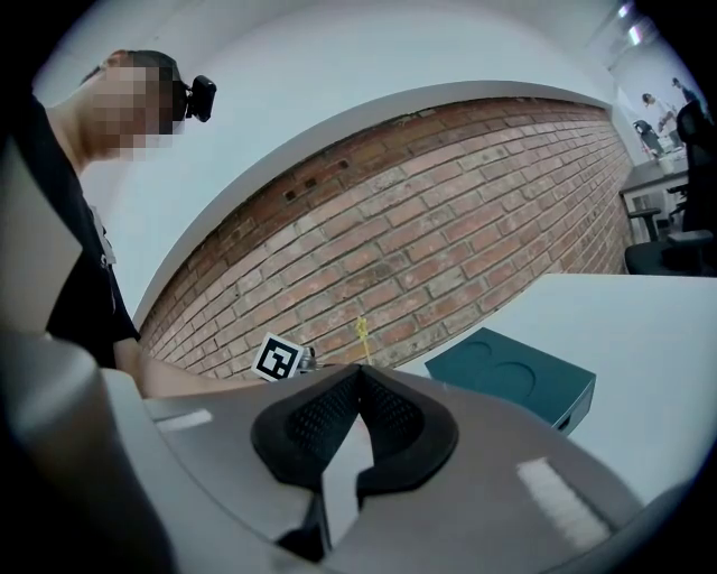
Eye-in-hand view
* **the surface at x=445, y=227 distance from viewpoint:** 44.9 cm
* **the surface at x=219, y=355 distance from viewpoint:** 54.7 cm
* **the surface at x=211, y=224 distance from viewpoint:** 44.4 cm
